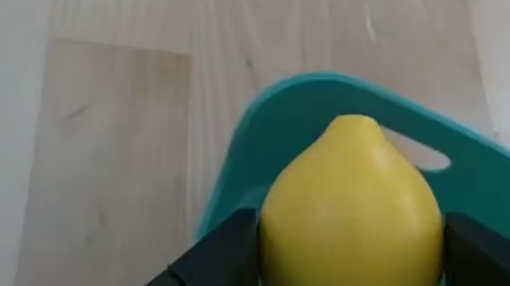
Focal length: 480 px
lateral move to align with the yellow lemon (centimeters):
left: 0.4
